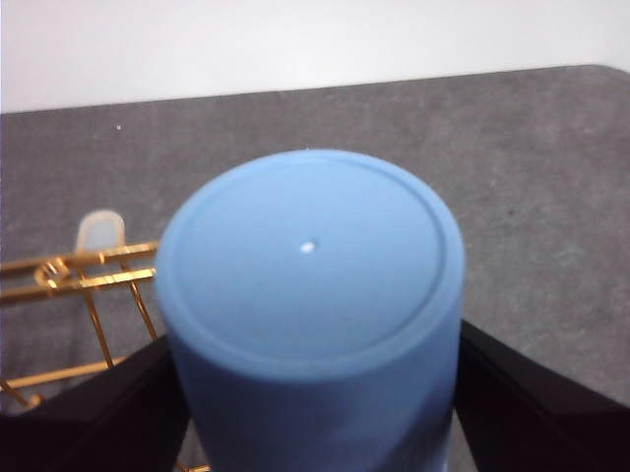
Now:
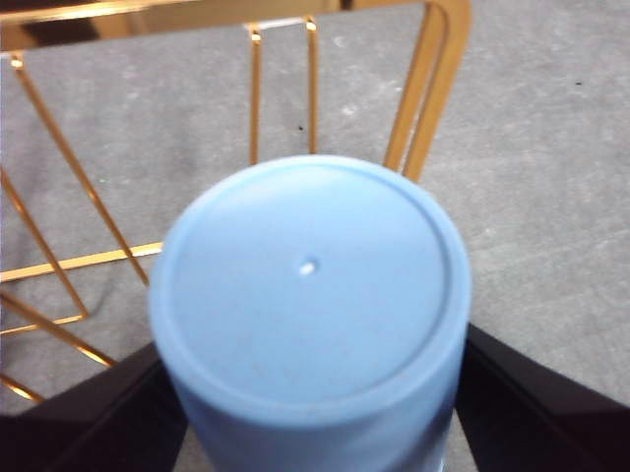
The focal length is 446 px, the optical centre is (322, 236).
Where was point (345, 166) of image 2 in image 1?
moved
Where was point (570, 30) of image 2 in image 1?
[505, 168]
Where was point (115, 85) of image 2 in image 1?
[147, 216]
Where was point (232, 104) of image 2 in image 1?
hidden
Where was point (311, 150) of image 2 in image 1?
hidden
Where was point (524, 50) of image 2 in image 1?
[468, 185]
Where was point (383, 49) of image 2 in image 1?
hidden
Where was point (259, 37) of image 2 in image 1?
hidden
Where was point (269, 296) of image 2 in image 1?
moved
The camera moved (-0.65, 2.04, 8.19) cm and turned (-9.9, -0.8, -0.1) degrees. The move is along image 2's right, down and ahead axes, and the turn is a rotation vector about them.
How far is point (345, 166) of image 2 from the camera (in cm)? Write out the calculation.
Match in image 1: it moved, so can't triangulate
Depth ≈ 9.6 cm
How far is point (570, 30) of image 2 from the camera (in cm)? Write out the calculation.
Match in image 1: (505, 168)
Lens distortion: small
With the camera's turn undone = (505, 168) rotated by (9.9, 0.8, 0.1) degrees = (521, 86)
Shift in y = 86 - 30 = 56 px
Pixels from centre = 86 - 236 = -150 px
Depth = (focal length × move down - pixels from centre × move ahead) / shift = (446 × 2.04 - (-150) × 8.19) / 56 = (909.84 - (-1228.5)) / 56 = 2138.34 / 56 = 38.2 cm
